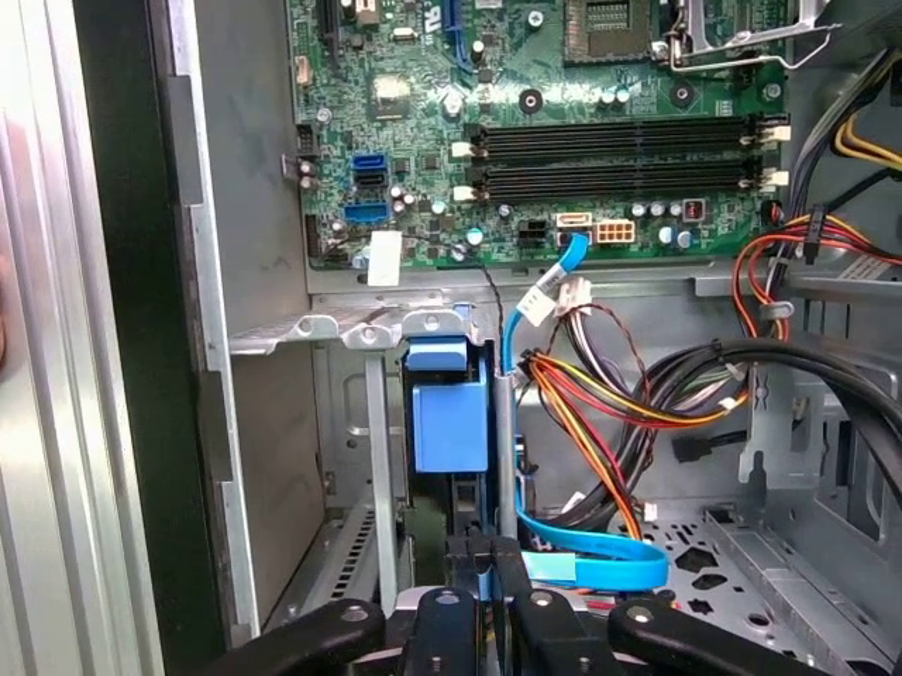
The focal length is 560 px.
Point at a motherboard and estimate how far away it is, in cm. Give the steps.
Location: (489, 130)
Edges: (298, 134), (785, 134)
Apparent size = 785 - 298 = 487 px
Actual size ≈ 23.5 cm
Depth = focal length * actual size / apparent size = 560 * 23.5 / 487 = 27.0 cm
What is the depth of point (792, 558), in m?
0.276
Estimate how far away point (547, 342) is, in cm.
30.7
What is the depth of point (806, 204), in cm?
29.0
